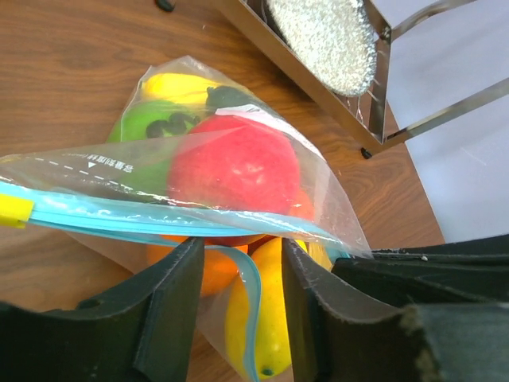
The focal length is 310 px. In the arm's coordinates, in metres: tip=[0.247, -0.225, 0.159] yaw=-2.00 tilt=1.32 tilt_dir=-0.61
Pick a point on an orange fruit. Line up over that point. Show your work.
Orange fruit: pixel (219, 268)
Where the gripper would land: (242, 244)
Error right in the image ≈ 0.017 m (as if seen from straight overhead; perspective puts the point's pixel left of the landing spot)
Error up in the image ≈ -0.002 m
Image right, in the arm's axes = (cos(yaw), sin(yaw)) = (cos(-2.00), sin(-2.00)) = (-0.416, -0.909)
Image up, in the arm's axes = (-sin(yaw), cos(yaw)) = (0.909, -0.416)
Move = error right · image right + error up · image up = 0.017 · (-0.416, -0.909) + (-0.002) · (0.909, -0.416) = (-0.009, -0.015) m
Target = tip + move = (0.247, -0.225) + (-0.009, -0.015) = (0.238, -0.240) m
Length of the move = √((-0.009)² + (-0.015)²) = 0.017 m
Lined up before moving (within 0.02 m)? 0.017 < 0.02, so yes
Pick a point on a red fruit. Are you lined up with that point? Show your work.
Red fruit: pixel (234, 163)
Where the gripper would land: (242, 244)
Error right in the image ≈ -0.010 m
Error up in the image ≈ 0.037 m
Image right, in the arm's axes = (cos(yaw), sin(yaw)) = (cos(-2.00), sin(-2.00)) = (-0.416, -0.909)
Image up, in the arm's axes = (-sin(yaw), cos(yaw)) = (0.909, -0.416)
Move = error right · image right + error up · image up = -0.010 · (-0.416, -0.909) + 0.037 · (0.909, -0.416) = (0.038, -0.006) m
Target = tip + move = (0.247, -0.225) + (0.038, -0.006) = (0.285, -0.231) m
Length of the move = √(0.038² + (-0.006)²) = 0.038 m
Lined up (within 0.02 m)? 0.038 ≥ 0.02, so no
